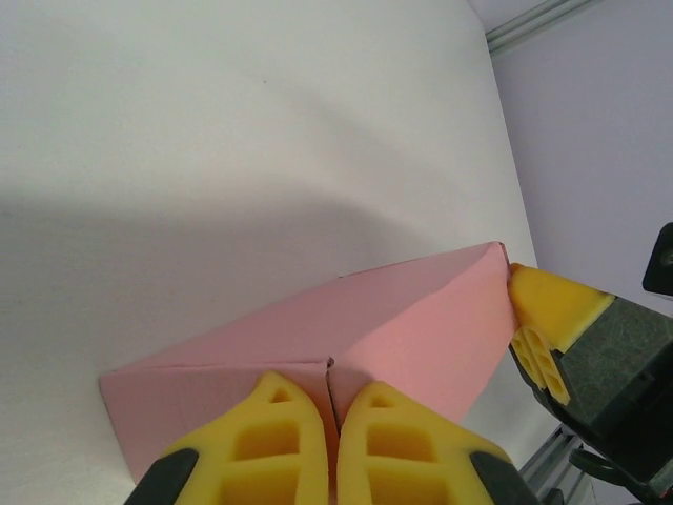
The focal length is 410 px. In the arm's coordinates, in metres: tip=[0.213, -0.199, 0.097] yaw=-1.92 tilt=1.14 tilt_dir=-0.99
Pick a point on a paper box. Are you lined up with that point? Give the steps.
Paper box: pixel (400, 327)
Spot straight below the gripper: (144, 404)
Error right in the image ≈ 0.014 m
Error up in the image ≈ 0.019 m
Image right, in the arm's axes = (cos(yaw), sin(yaw)) = (cos(-1.92), sin(-1.92)) = (-0.342, -0.940)
Image up, in the arm's axes = (-sin(yaw), cos(yaw)) = (0.940, -0.342)
Move = error right × image right + error up × image up = 0.014 × (-0.342, -0.940) + 0.019 × (0.940, -0.342) = (0.013, -0.020) m
New position = tip + move = (0.213, -0.199) + (0.013, -0.020) = (0.226, -0.219) m
Length of the move = √(0.013² + (-0.020)²) = 0.024 m
Lined up (within 0.02 m)? 0.024 ≥ 0.02, so no
